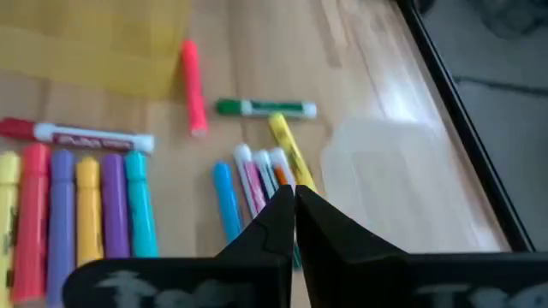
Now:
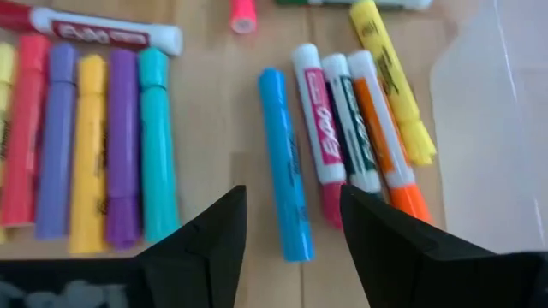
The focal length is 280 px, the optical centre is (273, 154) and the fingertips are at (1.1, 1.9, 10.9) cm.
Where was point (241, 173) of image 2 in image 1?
[204, 237]
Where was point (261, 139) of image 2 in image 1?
[216, 211]
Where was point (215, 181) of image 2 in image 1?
[185, 246]
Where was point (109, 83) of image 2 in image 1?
[103, 179]
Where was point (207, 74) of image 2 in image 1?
[173, 167]
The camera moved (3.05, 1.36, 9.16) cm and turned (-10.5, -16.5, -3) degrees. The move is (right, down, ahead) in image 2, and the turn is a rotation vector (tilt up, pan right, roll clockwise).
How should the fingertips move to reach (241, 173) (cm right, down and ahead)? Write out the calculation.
In image 1: (204, 237)
Lens distortion: small
Without the rotation = (204, 237) rotated by (10.5, 16.5, 3) degrees = (284, 180)
Disparity in x = 284 − 241 = 43 px
Pixels from centre = 284 − 273 = 11 px
Depth = (focal length × move right − pixels from centre × move ahead) / disparity = (280 × 3.05 − 11 × 9.16) / 43 = (854 − 100.76) / 43 = 753.24 / 43 = 17.5 cm
Right of the camera = (x − centre x) × depth / focal length = (241 − 273) × 17.5 / 280 = -2.0 cm
Down from the camera = (y − centre y) × depth / focal length = (173 − 154) × 17.5 / 280 = 1.2 cm
From the fingertips = (right, down, depth) − fingertips = (-2.0, 1.2, 17.5) − (1.1, 1.9, 10.9) = (-3.1, -0.7, 6.6) cm
Would closing now pinch that exact spot? no
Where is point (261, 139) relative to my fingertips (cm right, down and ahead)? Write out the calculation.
In image 1: (216, 211)
Lens distortion: small
Without the rotation = (216, 211) rotated by (10.5, 16.5, 3) degrees = (296, 157)
Disparity in x = 296 − 261 = 35 px
Pixels from centre = 296 − 273 = 23 px
Depth = (focal length × move right − pixels from centre × move ahead) / disparity = (280 × 3.05 − 23 × 9.16) / 35 = (854 − 210.68) / 35 = 643.32 / 35 = 18.4 cm
Right of the camera = (x − centre x) × depth / focal length = (261 − 273) × 18.4 / 280 = -0.8 cm
Down from the camera = (y − centre y) × depth / focal length = (139 − 154) × 18.4 / 280 = -1.0 cm
From the fingertips = (right, down, depth) − fingertips = (-0.8, -1.0, 18.4) − (1.1, 1.9, 10.9) = (-1.9, -2.9, 7.5) cm
Would closing now pinch that exact spot? no
